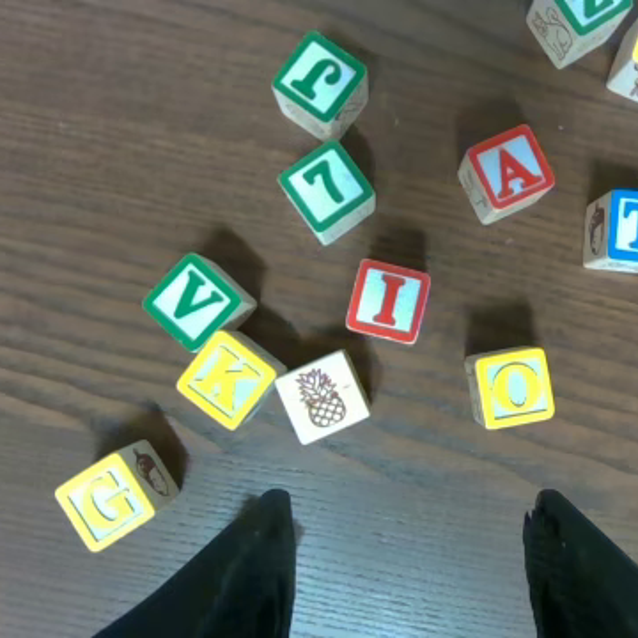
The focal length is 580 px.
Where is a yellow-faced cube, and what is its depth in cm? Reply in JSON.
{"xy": [124, 488], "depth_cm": 22.8}
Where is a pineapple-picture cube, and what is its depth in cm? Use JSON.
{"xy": [321, 390], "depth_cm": 23.4}
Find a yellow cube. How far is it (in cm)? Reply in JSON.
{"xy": [231, 374], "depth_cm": 23.2}
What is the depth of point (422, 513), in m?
0.26
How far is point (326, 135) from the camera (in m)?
0.25
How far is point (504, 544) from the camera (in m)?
0.27
